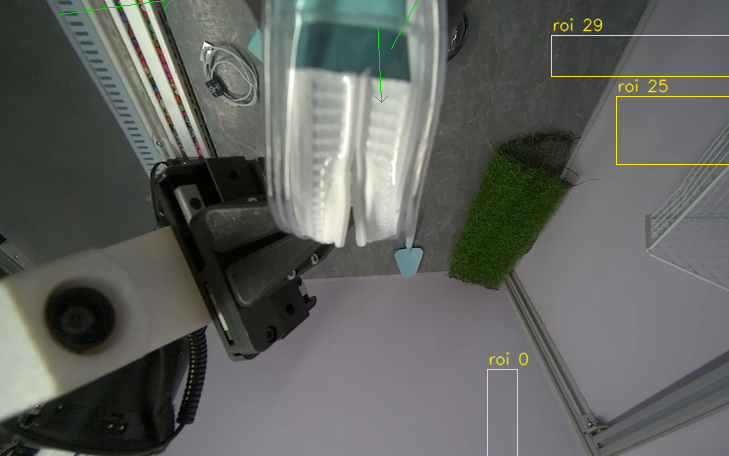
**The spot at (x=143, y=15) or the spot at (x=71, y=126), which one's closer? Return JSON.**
{"result": "spot at (x=143, y=15)"}

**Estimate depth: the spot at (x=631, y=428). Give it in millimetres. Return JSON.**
{"result_mm": 471}

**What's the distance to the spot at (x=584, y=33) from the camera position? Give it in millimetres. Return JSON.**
{"result_mm": 436}

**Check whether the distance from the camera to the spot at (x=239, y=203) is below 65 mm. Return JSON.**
{"result": false}

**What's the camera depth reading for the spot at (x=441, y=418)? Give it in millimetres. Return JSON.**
{"result_mm": 591}

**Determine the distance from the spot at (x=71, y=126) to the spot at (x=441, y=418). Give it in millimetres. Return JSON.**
{"result_mm": 864}

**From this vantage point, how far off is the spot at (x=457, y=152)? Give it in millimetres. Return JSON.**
{"result_mm": 552}

